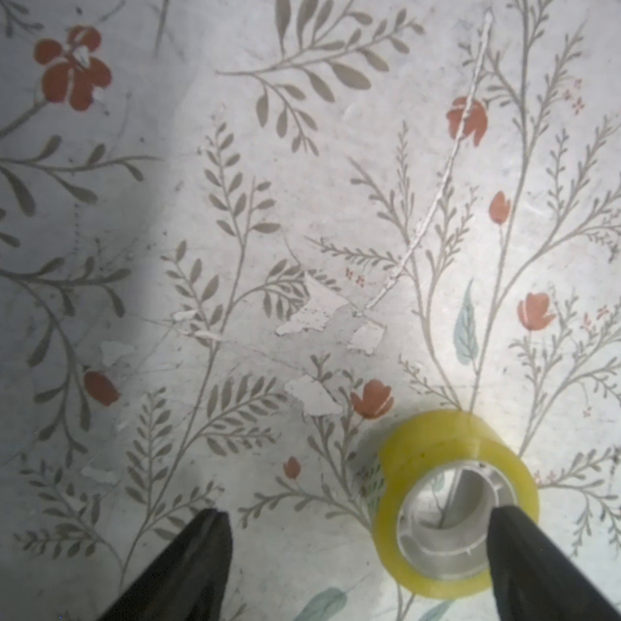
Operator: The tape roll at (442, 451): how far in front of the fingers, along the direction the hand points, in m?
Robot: 0.014
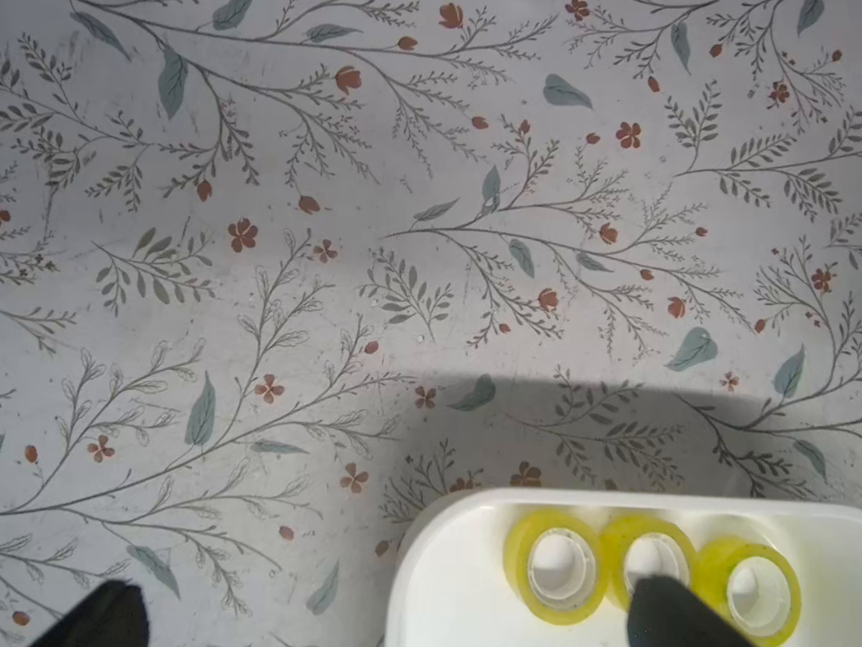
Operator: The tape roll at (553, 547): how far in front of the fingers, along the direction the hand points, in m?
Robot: 0.128
